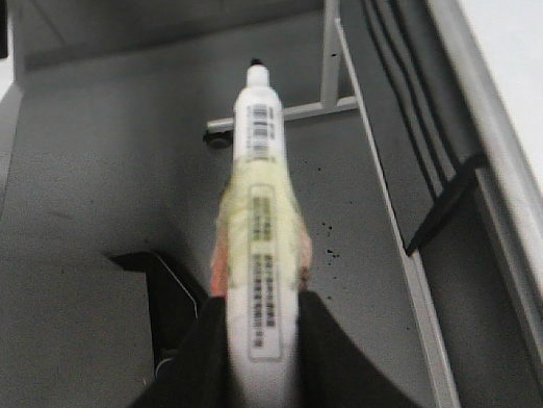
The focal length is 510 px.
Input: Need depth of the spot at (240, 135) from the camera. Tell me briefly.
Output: Relative to the camera, the spot at (240, 135) sits at a depth of 13.5 centimeters.
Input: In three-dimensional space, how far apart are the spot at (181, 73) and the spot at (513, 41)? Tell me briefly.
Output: The spot at (181, 73) and the spot at (513, 41) are 114.7 centimeters apart.
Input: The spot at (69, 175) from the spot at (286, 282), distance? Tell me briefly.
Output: distance from the spot at (69, 175) to the spot at (286, 282) is roughly 126.7 centimeters
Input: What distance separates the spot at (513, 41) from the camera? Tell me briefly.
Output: The spot at (513, 41) appears at a camera distance of 30.0 centimeters.
